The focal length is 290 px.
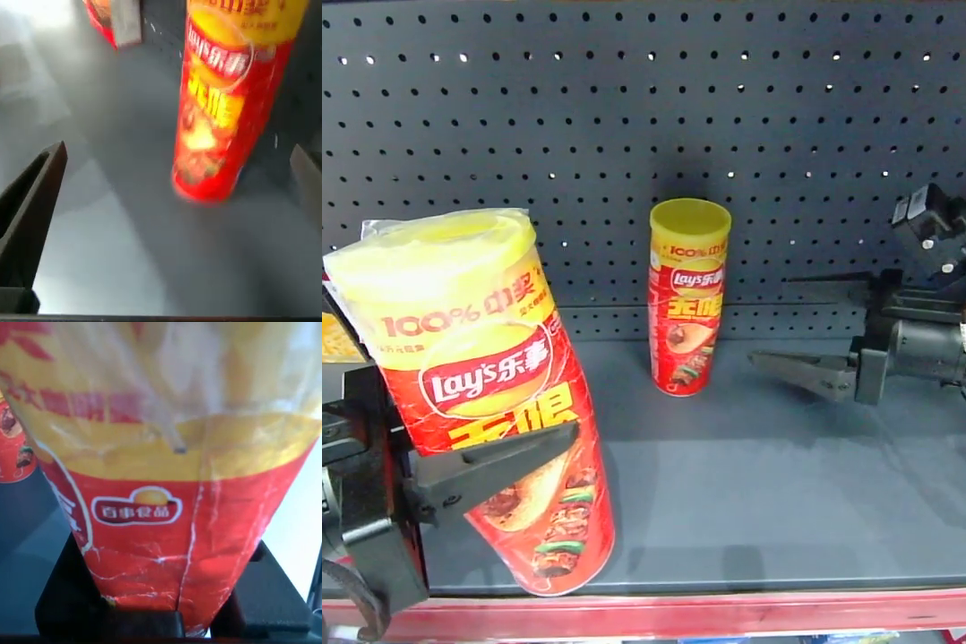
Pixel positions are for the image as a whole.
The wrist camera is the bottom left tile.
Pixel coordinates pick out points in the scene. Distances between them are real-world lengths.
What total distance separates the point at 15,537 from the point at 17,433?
0.105 m

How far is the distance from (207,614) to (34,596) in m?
0.221

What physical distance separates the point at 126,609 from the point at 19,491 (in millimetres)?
287

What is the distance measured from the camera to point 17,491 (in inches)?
12.28

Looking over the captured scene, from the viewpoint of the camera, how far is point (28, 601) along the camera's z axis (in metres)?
0.239

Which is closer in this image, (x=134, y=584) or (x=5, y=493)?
(x=134, y=584)

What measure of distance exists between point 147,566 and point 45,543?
252 mm

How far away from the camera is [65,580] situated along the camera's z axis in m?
0.073

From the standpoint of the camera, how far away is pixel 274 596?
72 mm

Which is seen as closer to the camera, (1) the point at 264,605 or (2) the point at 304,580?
(1) the point at 264,605

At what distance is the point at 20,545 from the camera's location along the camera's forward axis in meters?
0.271

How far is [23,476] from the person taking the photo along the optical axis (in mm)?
326

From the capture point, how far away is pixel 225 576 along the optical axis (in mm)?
63

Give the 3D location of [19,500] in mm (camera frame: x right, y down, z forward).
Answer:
(-155, 19, 305)

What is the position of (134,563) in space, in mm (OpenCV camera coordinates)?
(-6, 17, 60)

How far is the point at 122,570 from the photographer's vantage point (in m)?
0.061

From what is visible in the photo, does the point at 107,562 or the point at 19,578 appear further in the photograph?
the point at 19,578

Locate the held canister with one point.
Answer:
[158, 501]
